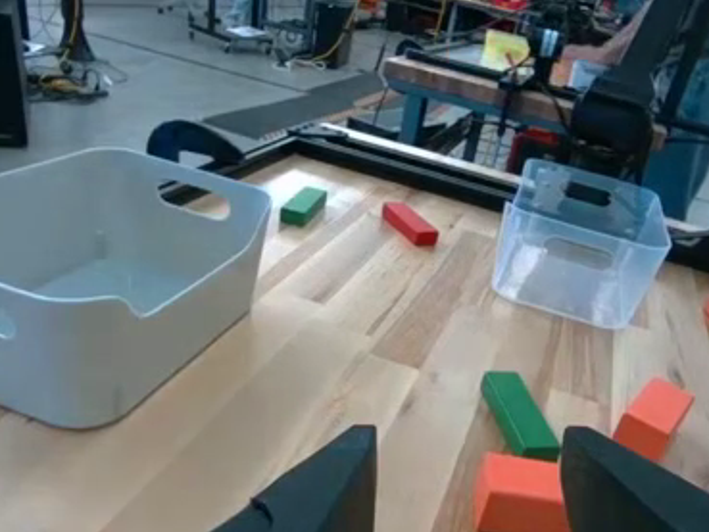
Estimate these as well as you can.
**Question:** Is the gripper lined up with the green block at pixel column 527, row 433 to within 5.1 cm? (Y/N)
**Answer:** N

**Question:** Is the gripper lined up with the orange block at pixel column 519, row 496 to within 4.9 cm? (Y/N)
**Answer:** N

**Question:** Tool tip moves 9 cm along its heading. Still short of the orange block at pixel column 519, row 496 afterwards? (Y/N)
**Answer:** Y

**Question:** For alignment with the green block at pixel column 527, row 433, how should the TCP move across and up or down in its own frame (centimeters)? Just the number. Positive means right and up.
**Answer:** [5.0, -11.5]

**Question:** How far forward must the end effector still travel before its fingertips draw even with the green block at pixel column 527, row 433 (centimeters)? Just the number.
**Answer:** 23.0

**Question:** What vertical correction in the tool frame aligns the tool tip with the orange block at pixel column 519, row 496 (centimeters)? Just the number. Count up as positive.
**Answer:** -11.3

